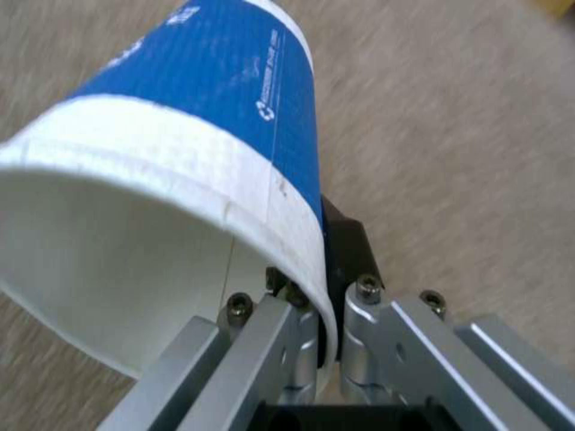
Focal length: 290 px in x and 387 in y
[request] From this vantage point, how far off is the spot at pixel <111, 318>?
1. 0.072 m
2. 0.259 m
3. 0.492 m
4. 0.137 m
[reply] 4.
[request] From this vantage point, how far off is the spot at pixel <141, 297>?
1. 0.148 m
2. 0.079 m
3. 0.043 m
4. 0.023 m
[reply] 1.
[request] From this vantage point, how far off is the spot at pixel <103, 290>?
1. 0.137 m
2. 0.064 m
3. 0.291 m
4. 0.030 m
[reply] 1.
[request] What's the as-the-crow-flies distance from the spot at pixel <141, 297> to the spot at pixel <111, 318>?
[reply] 0.015 m
